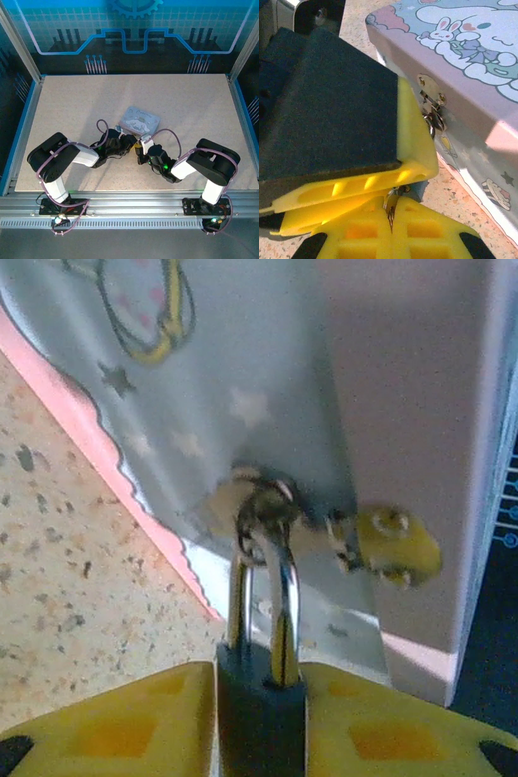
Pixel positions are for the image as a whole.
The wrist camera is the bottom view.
From the end effector fingertips to the dark shackle at x=260, y=716 it is 18 mm.
